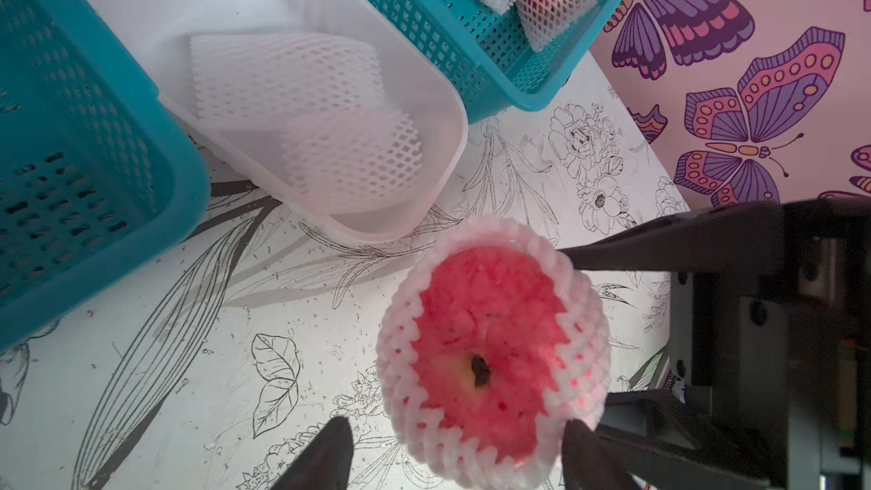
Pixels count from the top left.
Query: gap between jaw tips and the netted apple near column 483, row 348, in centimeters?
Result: Distance is 2.4 cm.
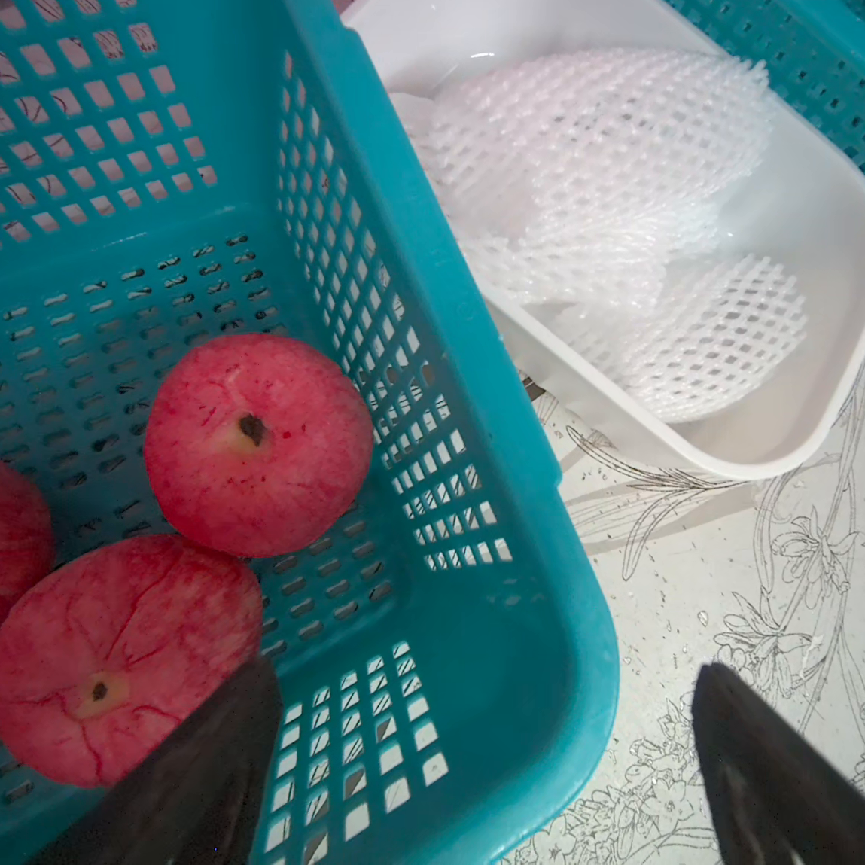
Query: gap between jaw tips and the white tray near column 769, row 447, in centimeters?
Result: Distance is 15.7 cm.
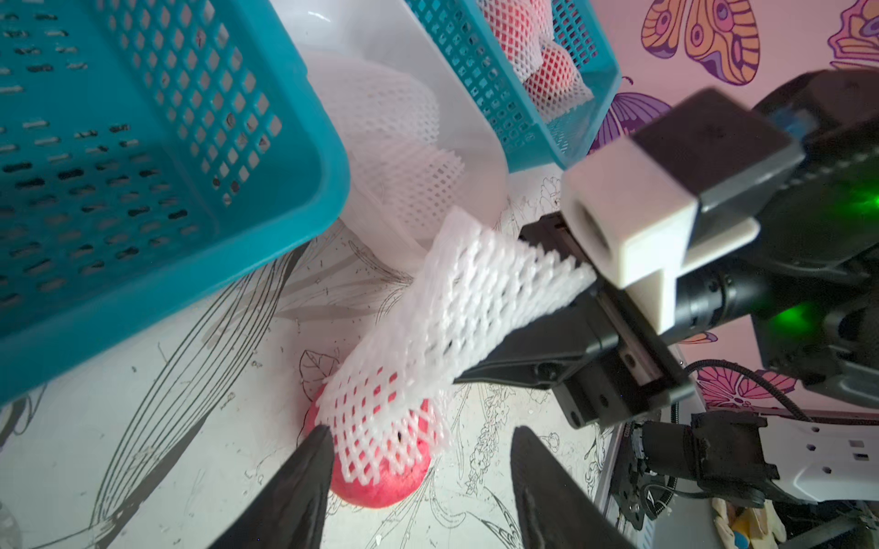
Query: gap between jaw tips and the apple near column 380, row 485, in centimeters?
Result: Distance is 8.1 cm.
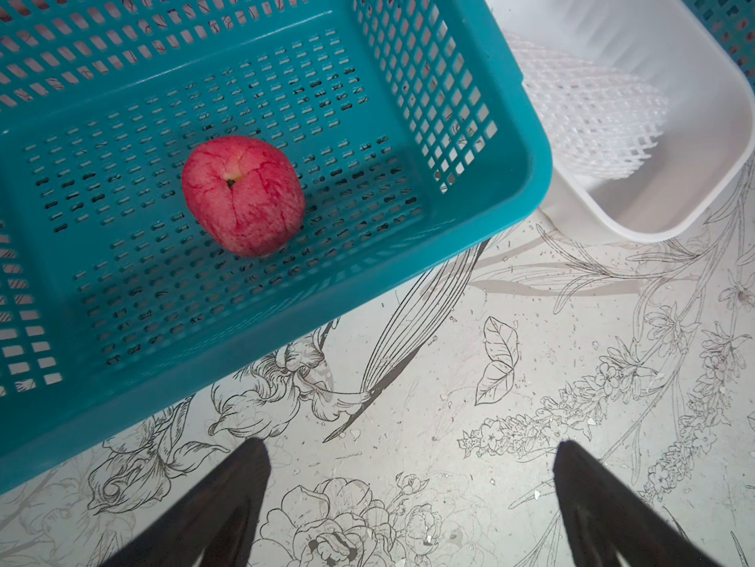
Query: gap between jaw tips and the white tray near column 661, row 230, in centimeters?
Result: Distance is 22.3 cm.
